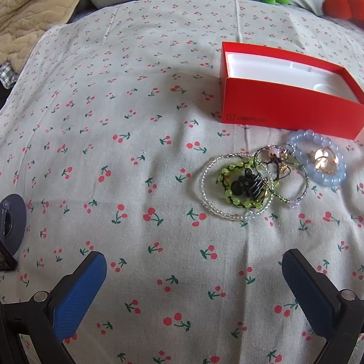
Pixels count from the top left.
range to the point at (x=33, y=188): 20 centimetres.
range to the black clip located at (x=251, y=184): 16 centimetres.
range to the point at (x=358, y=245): 12 centimetres.
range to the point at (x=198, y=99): 23 centimetres.
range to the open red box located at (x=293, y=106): 18 centimetres.
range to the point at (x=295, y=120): 19 centimetres.
